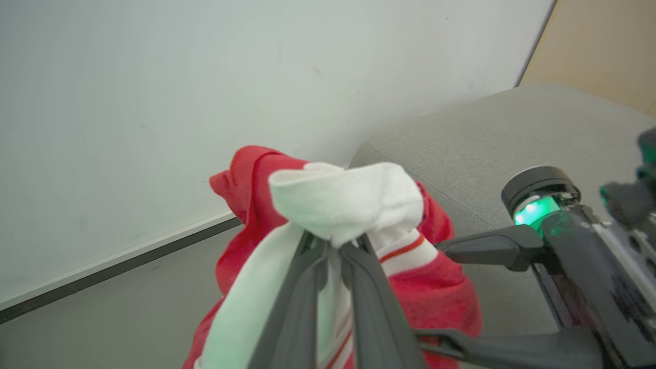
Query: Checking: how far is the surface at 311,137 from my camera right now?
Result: Roughly 79.5 cm from the viewpoint.
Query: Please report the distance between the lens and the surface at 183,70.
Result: About 50.5 cm from the camera.
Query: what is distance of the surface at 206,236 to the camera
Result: I'd estimate 75.9 cm.
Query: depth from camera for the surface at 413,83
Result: It's about 92.4 cm away.
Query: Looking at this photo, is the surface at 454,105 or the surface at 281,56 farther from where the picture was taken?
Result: The surface at 454,105 is further.
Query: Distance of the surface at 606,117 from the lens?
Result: 65.2 cm or so.
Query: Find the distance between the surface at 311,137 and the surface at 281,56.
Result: 25.3 cm or so.
